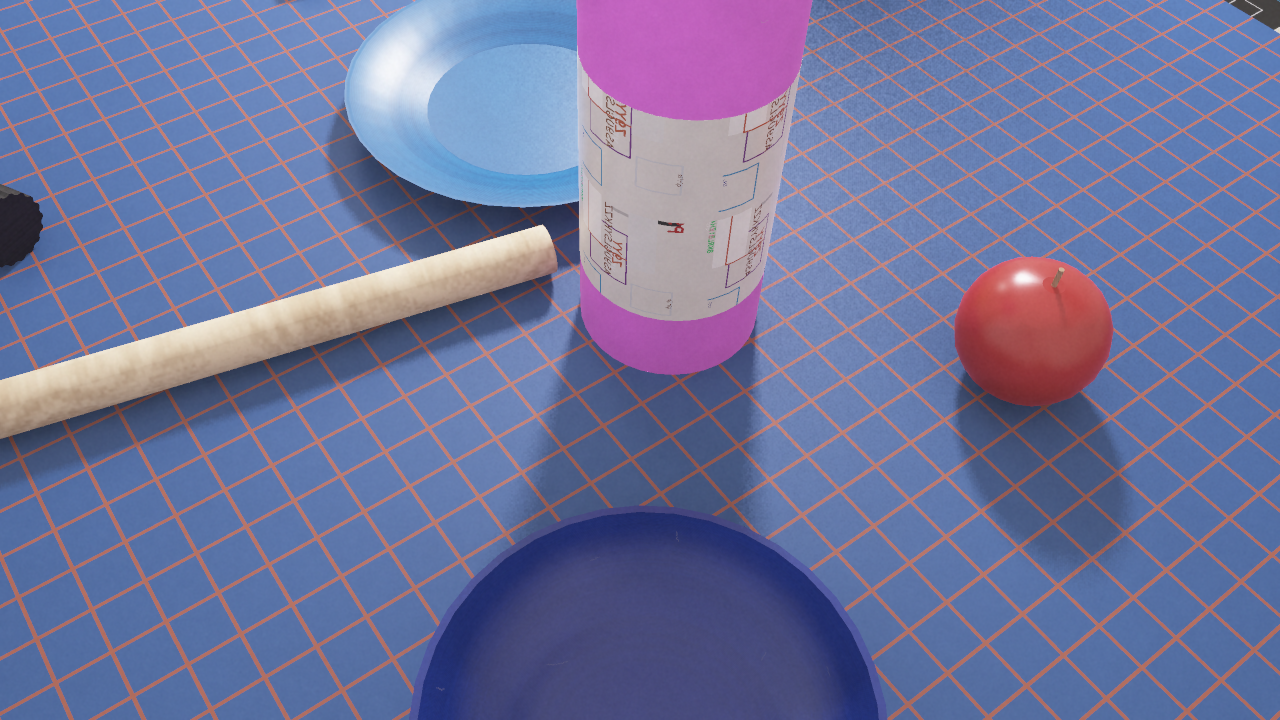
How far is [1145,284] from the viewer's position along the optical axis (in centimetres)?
58.5

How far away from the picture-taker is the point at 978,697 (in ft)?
1.464

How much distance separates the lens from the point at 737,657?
1.460 feet

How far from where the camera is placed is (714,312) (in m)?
0.508

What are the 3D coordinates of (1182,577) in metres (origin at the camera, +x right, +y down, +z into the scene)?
(0.231, 0.092, 0.482)

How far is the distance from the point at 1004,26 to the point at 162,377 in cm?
53.8

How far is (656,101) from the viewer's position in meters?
0.412

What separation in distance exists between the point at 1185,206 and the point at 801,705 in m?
0.375

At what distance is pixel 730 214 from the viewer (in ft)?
1.512

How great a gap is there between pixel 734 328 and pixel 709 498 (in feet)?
0.272

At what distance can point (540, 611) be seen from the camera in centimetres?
44.4

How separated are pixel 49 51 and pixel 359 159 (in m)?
0.214

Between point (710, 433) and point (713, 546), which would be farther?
point (710, 433)

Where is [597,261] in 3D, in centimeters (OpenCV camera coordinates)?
(-1.9, -4.4, 50.2)

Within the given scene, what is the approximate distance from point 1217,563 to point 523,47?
1.521 ft

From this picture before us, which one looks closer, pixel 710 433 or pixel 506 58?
pixel 710 433

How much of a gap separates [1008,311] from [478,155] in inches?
11.60

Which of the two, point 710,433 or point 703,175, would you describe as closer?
point 703,175

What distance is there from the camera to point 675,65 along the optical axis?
15.67 inches

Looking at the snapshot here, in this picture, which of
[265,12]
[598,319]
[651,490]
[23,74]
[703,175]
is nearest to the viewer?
[703,175]

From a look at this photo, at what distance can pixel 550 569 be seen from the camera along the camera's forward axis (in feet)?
1.457

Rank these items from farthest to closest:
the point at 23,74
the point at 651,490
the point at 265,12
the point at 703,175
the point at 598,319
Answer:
the point at 265,12 > the point at 23,74 > the point at 598,319 > the point at 651,490 > the point at 703,175

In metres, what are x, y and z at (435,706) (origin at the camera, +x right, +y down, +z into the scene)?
(-0.073, 0.123, 0.404)
